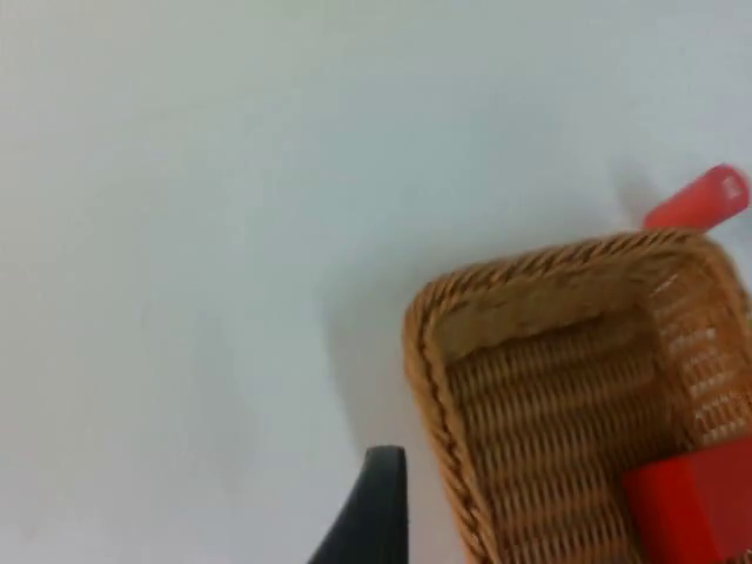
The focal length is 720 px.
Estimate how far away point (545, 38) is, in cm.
49.5
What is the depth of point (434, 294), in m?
0.339
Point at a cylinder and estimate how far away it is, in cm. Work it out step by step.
Pixel: (696, 203)
Edge pixels: (684, 187), (711, 228)
Size in the image = sqrt((711 - 684)^2 + (228 - 187)^2) = 49 px
True size ≈ 3.1 cm
Distance = focal length * true size / size in the image = 720 * 3.1 / 49 = 45.6 cm
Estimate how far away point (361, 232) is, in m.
0.416
